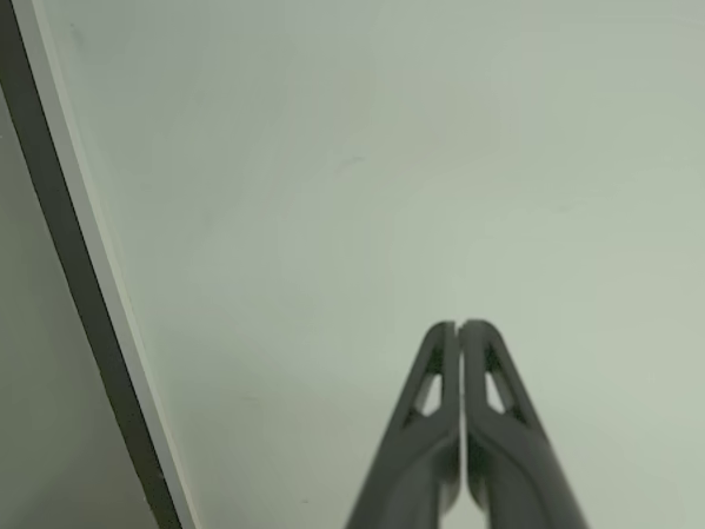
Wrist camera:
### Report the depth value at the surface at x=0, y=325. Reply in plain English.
The distance from the camera to the surface at x=0, y=325 is 68.8 cm.

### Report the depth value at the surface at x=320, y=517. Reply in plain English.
The distance from the camera to the surface at x=320, y=517 is 91.2 cm.

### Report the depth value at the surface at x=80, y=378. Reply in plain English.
The distance from the camera to the surface at x=80, y=378 is 81.1 cm.

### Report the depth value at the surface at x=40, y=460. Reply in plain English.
The distance from the camera to the surface at x=40, y=460 is 73.8 cm.

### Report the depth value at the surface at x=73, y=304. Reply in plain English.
The distance from the camera to the surface at x=73, y=304 is 79.9 cm.

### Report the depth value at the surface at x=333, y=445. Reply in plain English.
The distance from the camera to the surface at x=333, y=445 is 84.1 cm.

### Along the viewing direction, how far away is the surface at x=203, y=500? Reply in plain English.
The camera sees the surface at x=203, y=500 at a depth of 93.8 cm.

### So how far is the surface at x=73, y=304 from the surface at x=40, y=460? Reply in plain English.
Measured in 3D, the distance from the surface at x=73, y=304 to the surface at x=40, y=460 is 19.5 cm.

